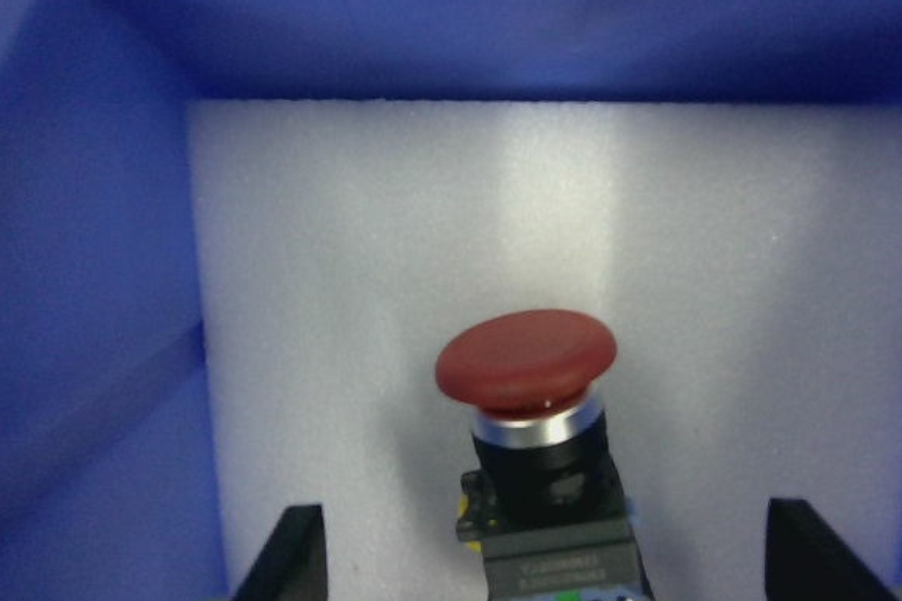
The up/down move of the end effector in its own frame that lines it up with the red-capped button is 35 millimetres up.
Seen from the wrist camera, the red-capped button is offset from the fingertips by 3 millimetres to the left.
